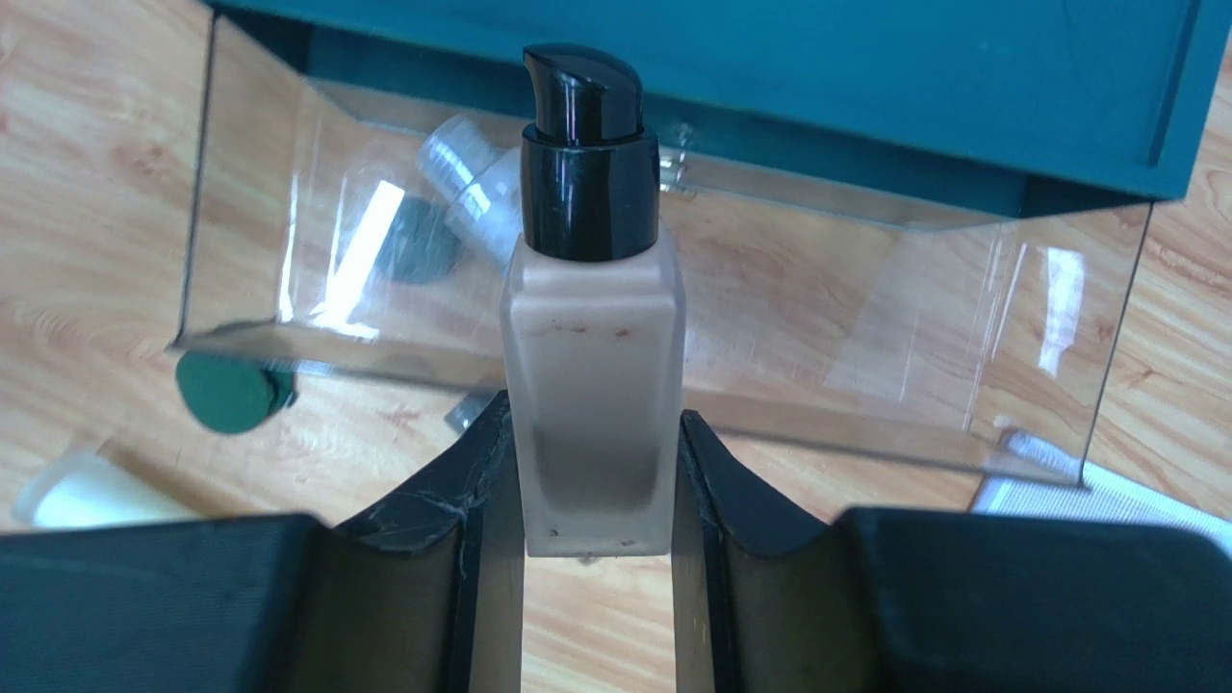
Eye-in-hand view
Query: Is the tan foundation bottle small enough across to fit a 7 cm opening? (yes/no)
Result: yes
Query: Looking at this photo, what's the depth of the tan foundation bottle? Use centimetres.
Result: ~10.1 cm
